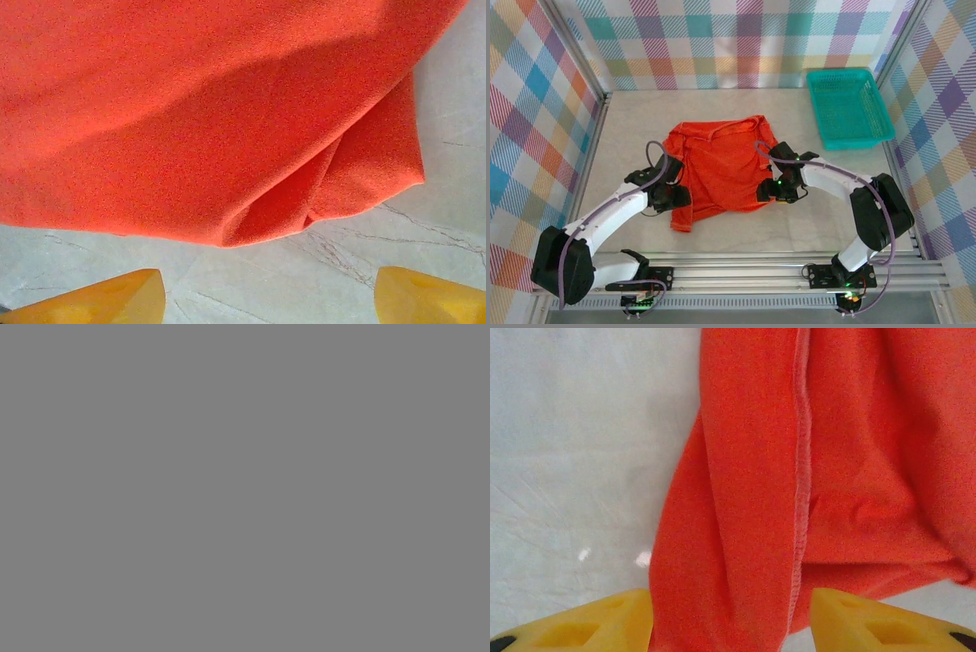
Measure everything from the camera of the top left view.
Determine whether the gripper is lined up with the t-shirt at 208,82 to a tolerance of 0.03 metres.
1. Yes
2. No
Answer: 2. No
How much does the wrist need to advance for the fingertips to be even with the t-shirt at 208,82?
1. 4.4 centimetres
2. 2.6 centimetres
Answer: 1. 4.4 centimetres
